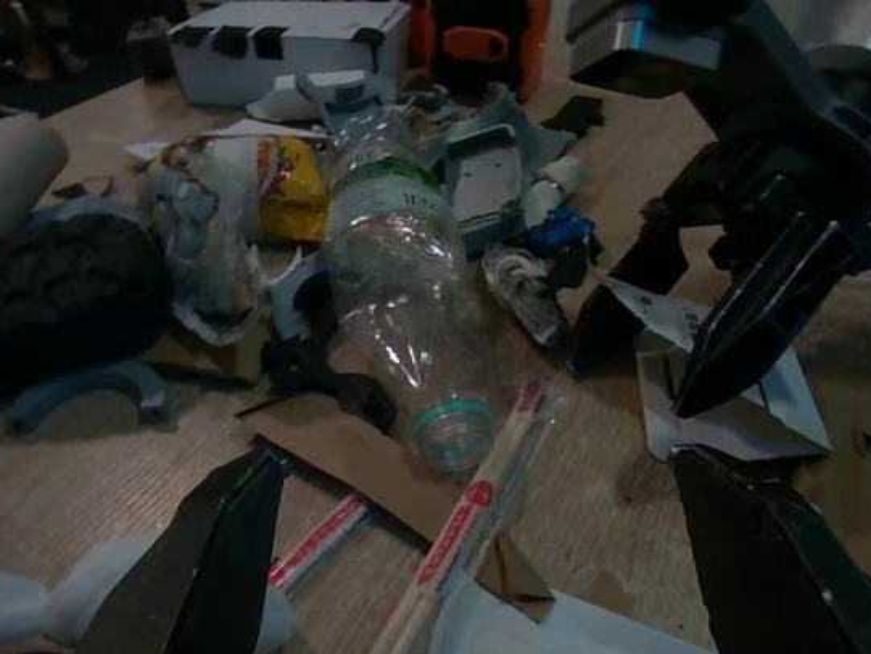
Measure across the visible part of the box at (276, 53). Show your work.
Actual size ~ 17.7 cm
Opposite edges: (173, 53), (404, 53)
Apparent size = 404 - 173 = 231 px
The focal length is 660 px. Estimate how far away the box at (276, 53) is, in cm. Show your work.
Depth = focal length * actual size / apparent size = 660 * 17.7 / 231 = 50.6 cm
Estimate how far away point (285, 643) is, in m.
0.192
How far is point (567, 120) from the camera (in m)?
0.457
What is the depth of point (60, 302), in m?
0.259
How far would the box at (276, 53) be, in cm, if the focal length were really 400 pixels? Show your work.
Depth = focal length * actual size / apparent size = 400 * 17.7 / 231 = 30.6 cm
